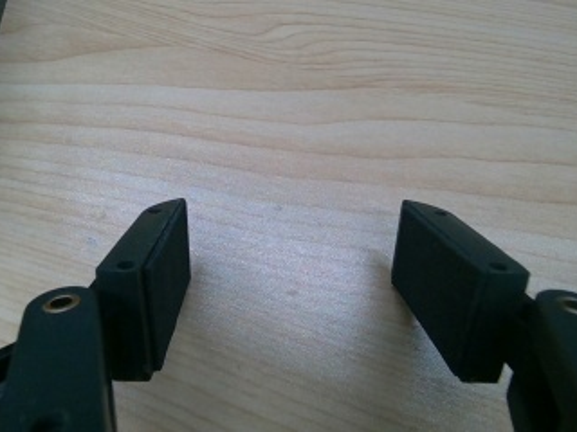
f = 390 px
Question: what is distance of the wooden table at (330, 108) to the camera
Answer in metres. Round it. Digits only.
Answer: 0.14

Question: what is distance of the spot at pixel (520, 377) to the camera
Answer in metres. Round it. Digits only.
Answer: 0.07

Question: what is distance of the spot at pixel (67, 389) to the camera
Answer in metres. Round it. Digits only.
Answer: 0.04

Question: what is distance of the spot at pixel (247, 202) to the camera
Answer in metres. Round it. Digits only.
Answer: 0.12

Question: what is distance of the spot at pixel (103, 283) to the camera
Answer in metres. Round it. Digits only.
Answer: 0.06

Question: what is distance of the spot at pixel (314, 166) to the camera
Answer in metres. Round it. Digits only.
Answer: 0.13

